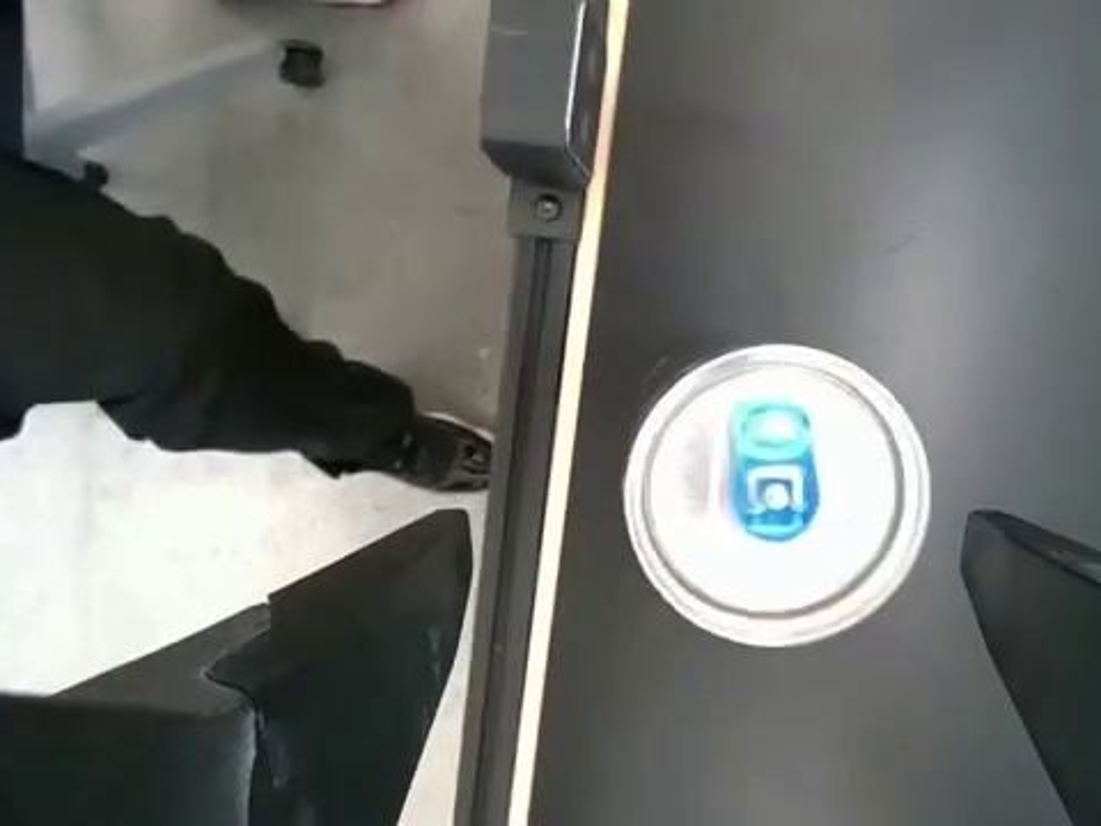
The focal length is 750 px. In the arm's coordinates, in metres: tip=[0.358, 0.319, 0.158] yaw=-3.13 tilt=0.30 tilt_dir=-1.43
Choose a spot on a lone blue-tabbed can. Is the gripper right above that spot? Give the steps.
Lone blue-tabbed can: at (776, 487)
Spot straight below the gripper: (707, 514)
Gap right in the picture ≈ 0.012 m
Gap up in the picture ≈ 0.005 m
Picture right, in the arm's axes = (cos(yaw), sin(yaw)) = (cos(-3.13), sin(-3.13)) = (-1.000, -0.012)
Picture up, in the arm's axes = (-sin(yaw), cos(yaw)) = (0.012, -1.000)
Move = gap right × picture right + gap up × picture up = 0.012 × (-1.000, -0.012) + 0.005 × (0.012, -1.000) = (-0.012, -0.005) m
Target = tip + move = (0.358, 0.319) + (-0.012, -0.005) = (0.346, 0.314) m
Distance to move = √((-0.012)² + (-0.005)²) = 0.013 m
Lined up (within 0.02 m)? 0.013 < 0.02, so yes
